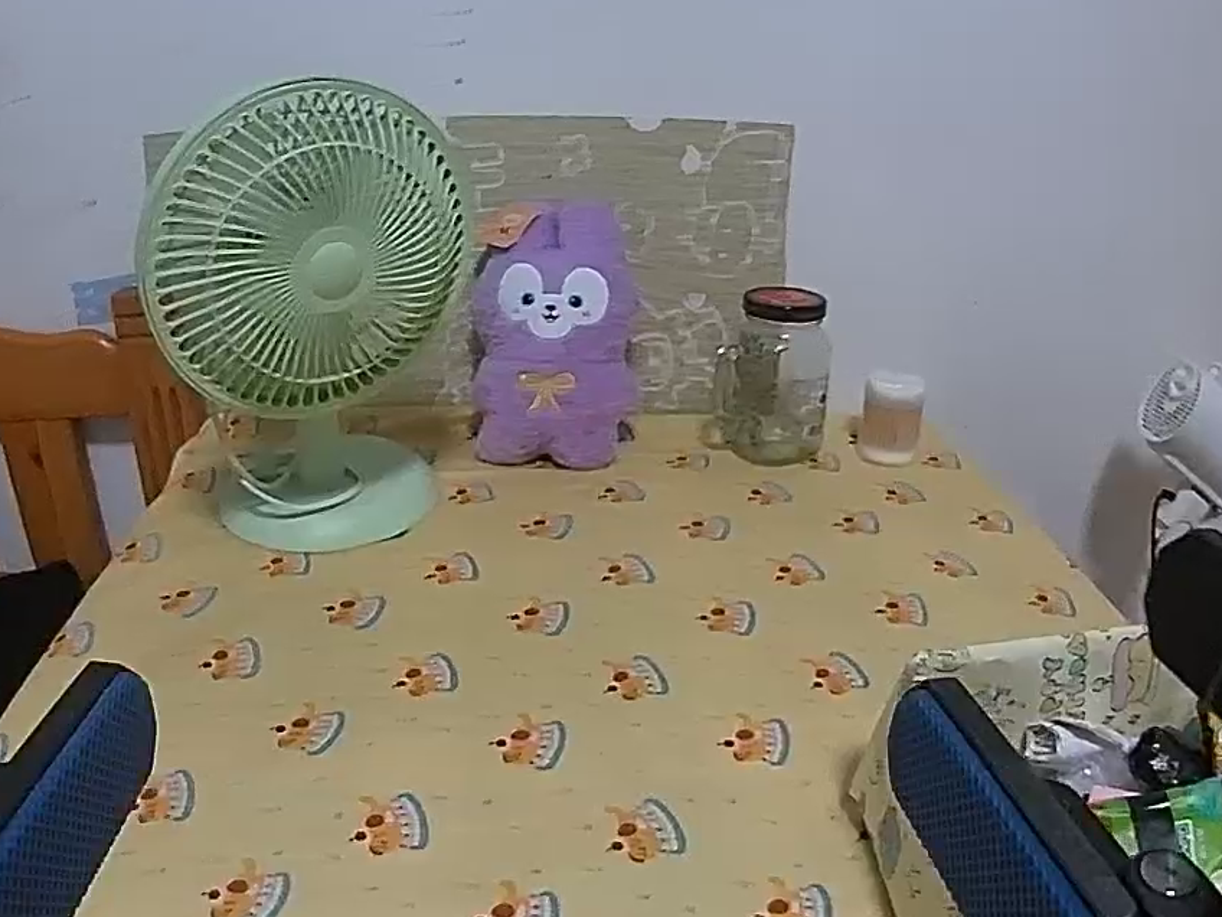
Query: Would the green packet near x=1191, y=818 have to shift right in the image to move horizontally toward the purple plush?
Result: no
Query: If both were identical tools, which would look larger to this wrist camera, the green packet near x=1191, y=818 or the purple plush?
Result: the green packet
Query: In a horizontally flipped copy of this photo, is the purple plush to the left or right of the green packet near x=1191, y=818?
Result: right
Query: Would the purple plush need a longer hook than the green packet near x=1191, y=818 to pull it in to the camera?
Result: yes
